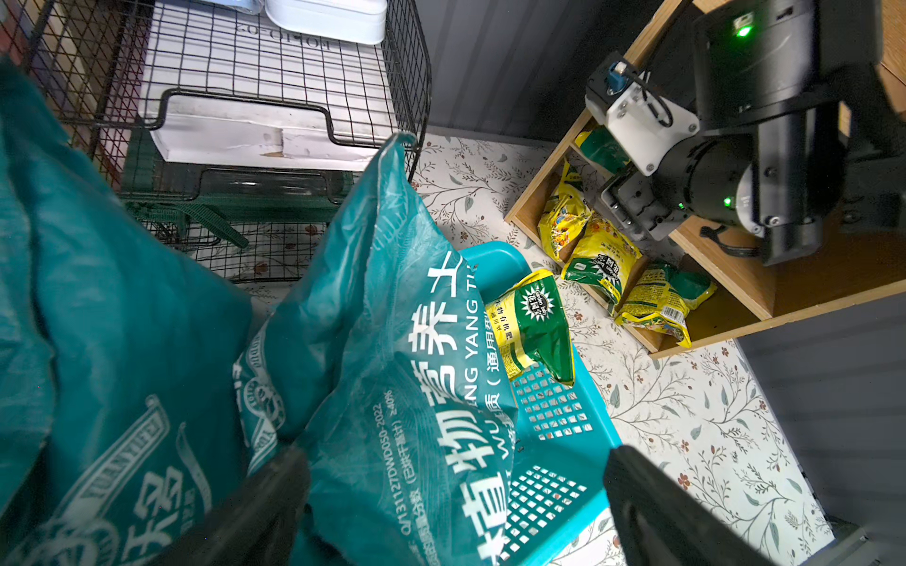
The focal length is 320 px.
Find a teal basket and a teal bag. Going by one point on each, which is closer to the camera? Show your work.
Teal basket: pixel (567, 437), depth ~ 34.9 cm
Teal bag: pixel (366, 372), depth ~ 16.2 cm
Compare the depths: 16.2 < 34.9
Closer: teal bag
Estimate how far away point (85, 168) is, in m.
0.096
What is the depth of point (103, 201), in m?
0.094
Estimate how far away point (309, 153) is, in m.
0.264
